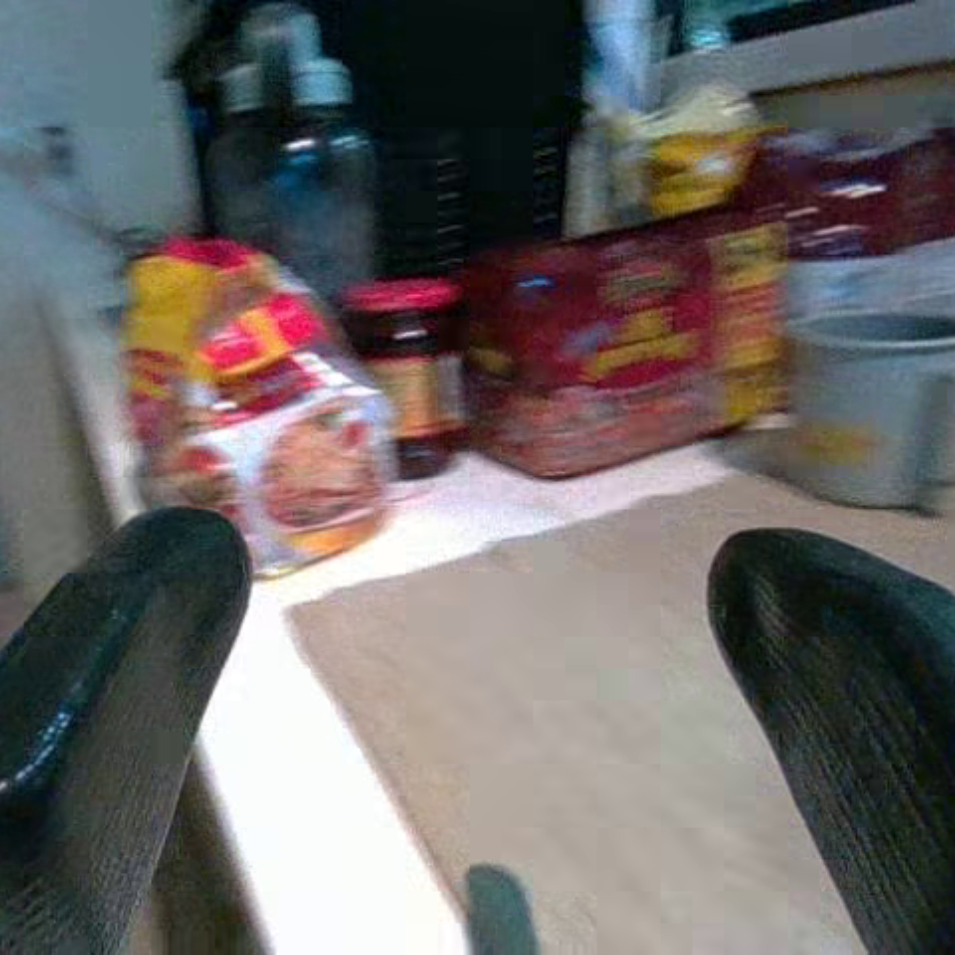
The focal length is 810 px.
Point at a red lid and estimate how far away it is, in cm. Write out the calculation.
Location: (408, 293)
Edge pixels: (344, 299), (460, 292)
Span in pixels = sqrt((460 - 344)^2 + (299 - 292)^2) = 116 px
Real span ≈ 6.5 cm
Depth = focal length * real span / span in pixels = 810 * 6.5 / 116 = 45.4 cm
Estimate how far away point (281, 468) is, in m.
0.364
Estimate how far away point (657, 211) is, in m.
0.565
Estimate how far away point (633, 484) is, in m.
0.436
